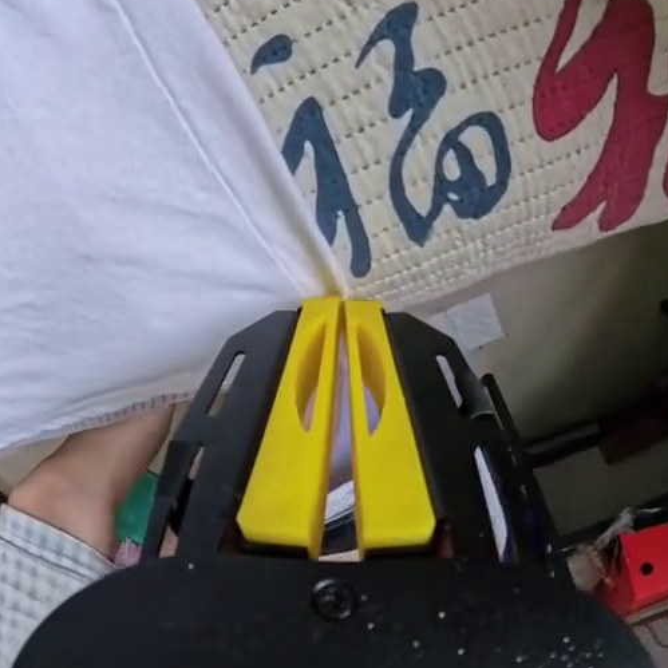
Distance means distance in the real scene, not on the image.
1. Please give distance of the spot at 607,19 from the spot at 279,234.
approx 19.7cm
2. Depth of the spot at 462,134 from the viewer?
I'd say 15.1cm.
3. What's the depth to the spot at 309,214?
Somewhere near 18.2cm.
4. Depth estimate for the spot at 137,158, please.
Estimated at 16.1cm.
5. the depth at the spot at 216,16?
Around 12.8cm.
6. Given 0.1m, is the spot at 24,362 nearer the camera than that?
Nope.
